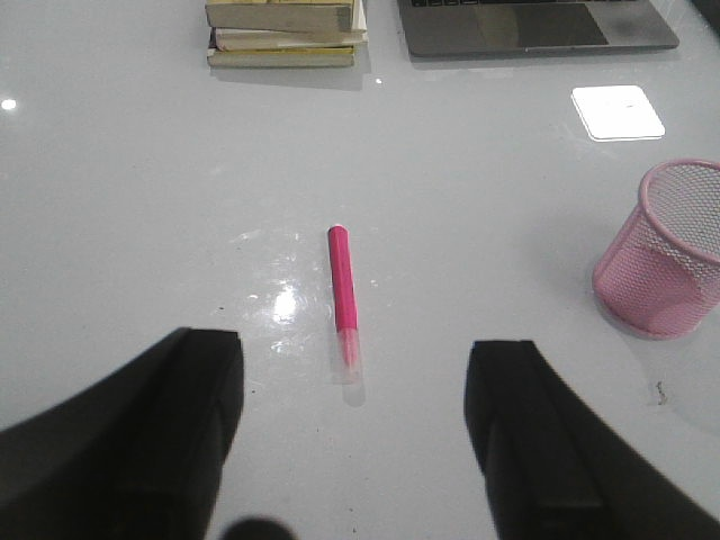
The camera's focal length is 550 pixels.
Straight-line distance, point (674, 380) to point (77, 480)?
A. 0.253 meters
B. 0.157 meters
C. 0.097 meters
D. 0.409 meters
D
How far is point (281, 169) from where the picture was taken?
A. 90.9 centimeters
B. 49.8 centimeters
B
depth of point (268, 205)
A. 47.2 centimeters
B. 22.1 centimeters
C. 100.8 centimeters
A
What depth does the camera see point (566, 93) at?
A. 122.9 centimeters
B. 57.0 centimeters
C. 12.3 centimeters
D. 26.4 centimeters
B
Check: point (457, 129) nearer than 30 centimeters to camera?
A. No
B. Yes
A
